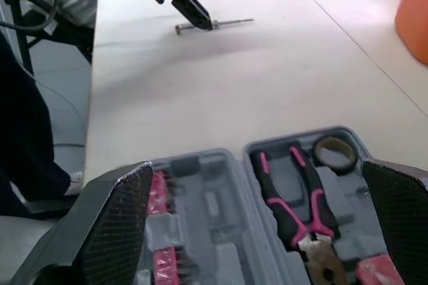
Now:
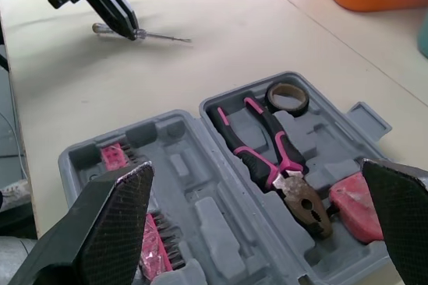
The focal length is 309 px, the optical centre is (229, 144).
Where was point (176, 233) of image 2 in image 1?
[193, 271]
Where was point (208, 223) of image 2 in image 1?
[224, 271]
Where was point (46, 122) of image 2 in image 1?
[108, 137]
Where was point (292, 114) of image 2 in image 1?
[336, 172]
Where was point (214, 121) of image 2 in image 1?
[255, 165]
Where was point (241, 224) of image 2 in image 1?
[256, 279]
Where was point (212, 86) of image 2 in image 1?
[262, 128]
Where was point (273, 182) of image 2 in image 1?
[298, 242]
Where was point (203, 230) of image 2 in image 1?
[218, 275]
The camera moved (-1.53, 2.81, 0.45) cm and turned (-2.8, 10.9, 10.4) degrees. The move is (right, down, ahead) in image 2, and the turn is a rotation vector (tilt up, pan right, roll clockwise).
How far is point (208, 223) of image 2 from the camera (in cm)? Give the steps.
Match in image 1: (224, 271)
Lens distortion: small
Without the rotation = (224, 271) rotated by (2.8, -10.9, -10.4) degrees = (187, 260)
Parallax in y = 260 - 223 = 37 px
Pixels from centre = 260 - 144 = 116 px
Depth = (focal length · move down - pixels from centre · move ahead) / parallax = (309 · 2.81 - 116 · 0.45) / 37 = (868.29 - 52.2) / 37 = 816.09 / 37 = 22.1 cm
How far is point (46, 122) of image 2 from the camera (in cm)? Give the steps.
Match in image 1: (108, 137)
Lens distortion: small
Without the rotation = (108, 137) rotated by (2.8, -10.9, -10.4) degrees = (33, 150)
Parallax in y = 150 - 122 = 28 px
Pixels from centre = 150 - 144 = 6 px
Depth = (focal length · move down - pixels from centre · move ahead) / parallax = (309 · 2.81 - 6 · 0.45) / 28 = (868.29 - 2.7) / 28 = 865.59 / 28 = 30.9 cm
